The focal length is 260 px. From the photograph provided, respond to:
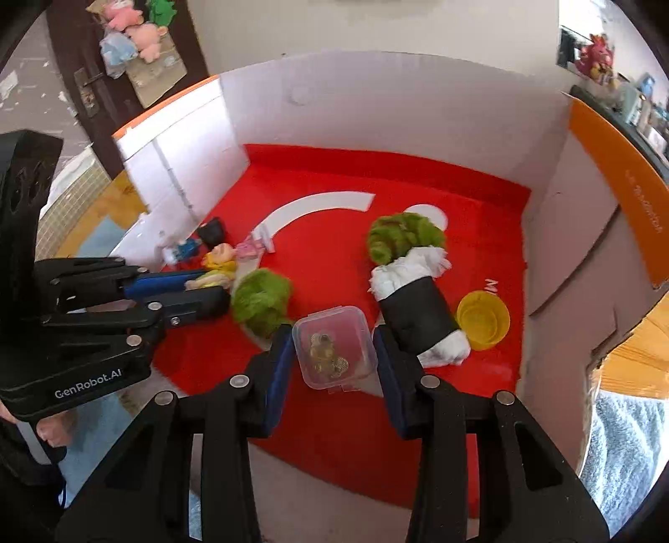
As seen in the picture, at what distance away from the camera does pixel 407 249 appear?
13.7 cm

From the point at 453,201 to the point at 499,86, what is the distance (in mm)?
96

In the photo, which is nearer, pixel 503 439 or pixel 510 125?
pixel 503 439

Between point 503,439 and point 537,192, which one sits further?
point 537,192

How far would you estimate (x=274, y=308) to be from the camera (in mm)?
126

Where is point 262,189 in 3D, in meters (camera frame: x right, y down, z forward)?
(-0.063, -0.070, 0.220)

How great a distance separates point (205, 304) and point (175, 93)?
1.474 metres

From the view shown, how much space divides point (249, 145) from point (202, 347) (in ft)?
0.617

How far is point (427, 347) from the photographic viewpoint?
0.103 m

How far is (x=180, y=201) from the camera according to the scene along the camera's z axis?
189mm

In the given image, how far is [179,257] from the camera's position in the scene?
0.553 ft

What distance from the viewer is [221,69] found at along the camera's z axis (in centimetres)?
106.0

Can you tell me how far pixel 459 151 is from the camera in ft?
0.500

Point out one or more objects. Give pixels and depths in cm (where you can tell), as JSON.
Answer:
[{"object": "small clear plastic box", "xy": [333, 349]}, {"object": "green fuzzy tuft", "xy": [402, 236], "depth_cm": 13.8}, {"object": "yellow cap", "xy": [483, 320], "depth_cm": 11.8}]

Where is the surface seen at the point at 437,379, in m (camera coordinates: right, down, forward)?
(0.035, 0.038, 0.075)

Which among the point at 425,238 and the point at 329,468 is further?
the point at 425,238

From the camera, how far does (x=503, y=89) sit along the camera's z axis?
0.103 metres

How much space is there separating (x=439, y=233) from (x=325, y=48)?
120.0cm
